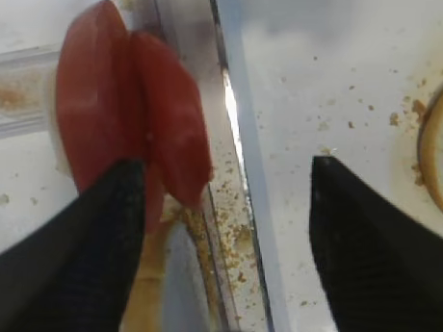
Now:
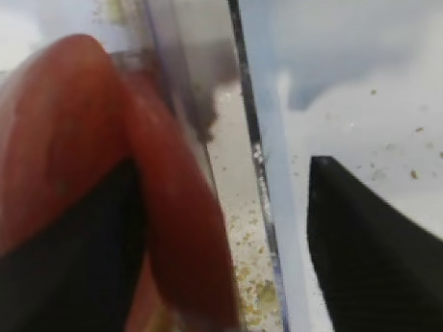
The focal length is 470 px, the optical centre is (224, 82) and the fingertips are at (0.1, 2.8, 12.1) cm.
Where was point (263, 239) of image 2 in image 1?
[238, 187]
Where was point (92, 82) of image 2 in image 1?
[121, 32]
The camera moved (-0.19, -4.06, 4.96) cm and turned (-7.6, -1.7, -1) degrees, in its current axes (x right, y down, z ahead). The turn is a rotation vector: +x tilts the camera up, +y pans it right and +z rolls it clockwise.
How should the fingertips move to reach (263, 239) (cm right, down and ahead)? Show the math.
Match in image 1: (238, 187)
Lens distortion: small
Without the rotation = (238, 187) rotated by (7.6, 1.7, 1) degrees = (250, 123)
Shift in y = 123 − 239 = -116 px
Pixels from centre = 123 − 82 = 41 px
Depth = (focal length × move down − pixels from centre × move ahead) ÷ shift = (470 × (-4.06) − 41 × 4.96) ÷ (-116) = (-1908.2 − 203.36) ÷ (-116) = -2111.56 ÷ (-116) = 18.2 cm
Right of the camera = (x − centre x) × depth ÷ focal length = (263 − 224) × 18.2 ÷ 470 = 1.5 cm
Down from the camera = (y − centre y) × depth ÷ focal length = (239 − 82) × 18.2 ÷ 470 = 6.1 cm
From the fingertips = (right, down, depth) − fingertips = (1.5, 6.1, 18.2) − (0.1, 2.8, 12.1) = (1.4, 3.3, 6.1) cm
Between the fingers? no
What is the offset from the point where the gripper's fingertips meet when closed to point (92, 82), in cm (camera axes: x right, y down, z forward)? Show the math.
Match in image 1: (121, 32)
Lens distortion: small
Without the rotation = (121, 32) rotated by (7.6, 1.7, 1) degrees = (135, -34)
Shift in y = -34 − 82 = -116 px
Pixels from centre = -34 − 82 = -116 px
Depth = (focal length × move down − pixels from centre × move ahead) ÷ shift = (470 × (-4.06) − (-116) × 4.96) ÷ (-116) = (-1908.2 − (-575.36)) ÷ (-116) = -1332.84 ÷ (-116) = 11.5 cm
Right of the camera = (x − centre x) × depth ÷ focal length = (92 − 224) × 11.5 ÷ 470 = -3.2 cm
Down from the camera = (y − centre y) × depth ÷ focal length = (82 − 82) × 11.5 ÷ 470 = 0.0 cm
From the fingertips = (right, down, depth) − fingertips = (-3.2, 0.0, 11.5) − (0.1, 2.8, 12.1) = (-3.3, -2.8, -0.6) cm
Between the fingers? no
